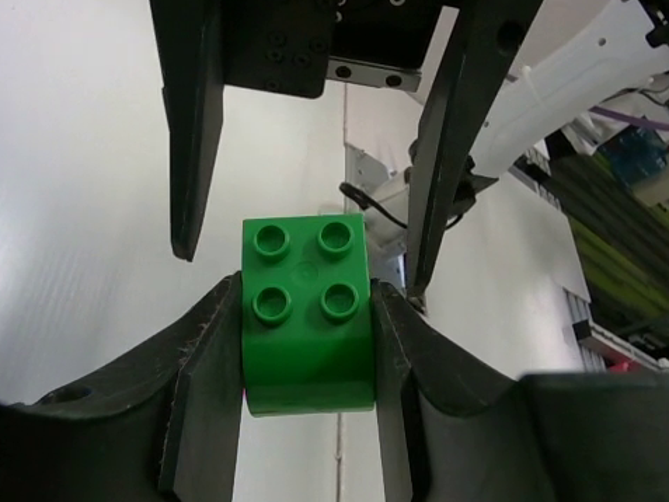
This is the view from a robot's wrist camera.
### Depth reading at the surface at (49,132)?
About 43.2 cm

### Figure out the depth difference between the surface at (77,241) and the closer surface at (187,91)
About 25.7 cm

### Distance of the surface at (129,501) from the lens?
About 6.3 cm

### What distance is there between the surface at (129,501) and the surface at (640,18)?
About 48.9 cm

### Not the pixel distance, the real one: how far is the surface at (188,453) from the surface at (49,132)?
About 42.2 cm

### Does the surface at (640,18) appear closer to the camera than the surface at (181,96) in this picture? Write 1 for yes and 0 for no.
0

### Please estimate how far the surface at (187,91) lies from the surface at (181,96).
About 0.2 cm

